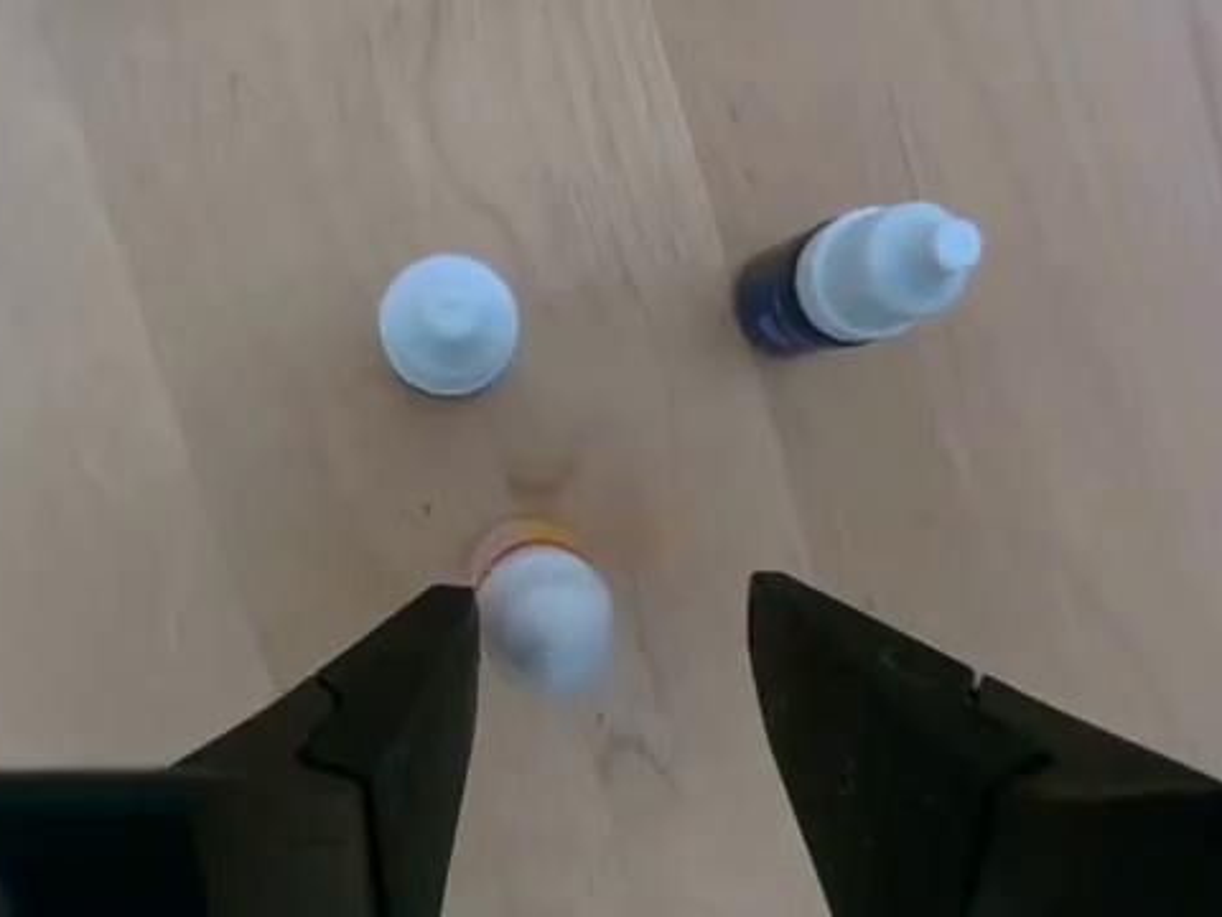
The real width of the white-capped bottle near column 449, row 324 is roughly 17 millimetres.
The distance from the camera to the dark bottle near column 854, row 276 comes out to 102 millimetres.
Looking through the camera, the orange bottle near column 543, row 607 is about 96 millimetres away.
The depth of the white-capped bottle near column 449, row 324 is 90 millimetres.
